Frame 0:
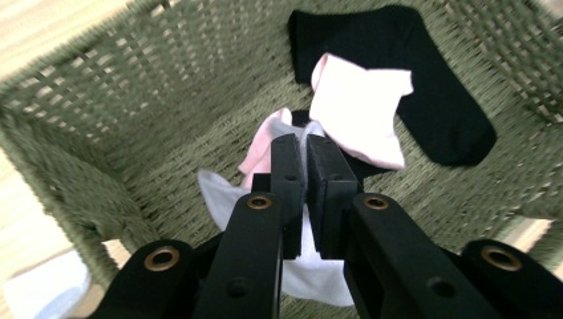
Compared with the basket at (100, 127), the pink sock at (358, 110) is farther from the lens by 4.3cm.
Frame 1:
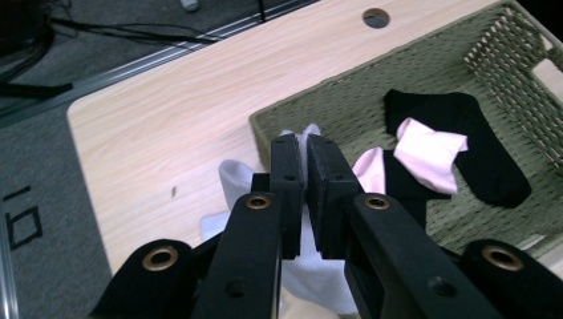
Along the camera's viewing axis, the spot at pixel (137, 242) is 38.9cm out.
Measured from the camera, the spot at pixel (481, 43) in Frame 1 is 43.6cm away.
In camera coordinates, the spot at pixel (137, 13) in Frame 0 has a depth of 16.3cm.
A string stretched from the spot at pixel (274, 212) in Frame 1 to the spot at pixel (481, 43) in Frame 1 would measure 51.4cm.
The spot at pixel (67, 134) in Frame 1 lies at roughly 116.2cm from the camera.
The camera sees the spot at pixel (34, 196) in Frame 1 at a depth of 107.5cm.
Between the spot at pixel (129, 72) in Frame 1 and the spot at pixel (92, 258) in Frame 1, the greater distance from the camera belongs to the spot at pixel (129, 72) in Frame 1.
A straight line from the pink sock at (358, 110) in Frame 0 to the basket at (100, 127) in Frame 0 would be 21.9cm long.
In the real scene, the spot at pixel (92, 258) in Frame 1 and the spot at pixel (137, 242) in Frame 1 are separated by 79.3cm, point to point.
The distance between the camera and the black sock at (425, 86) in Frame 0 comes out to 28.9cm.
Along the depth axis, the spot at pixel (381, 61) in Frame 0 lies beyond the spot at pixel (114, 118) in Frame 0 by 5.6cm.
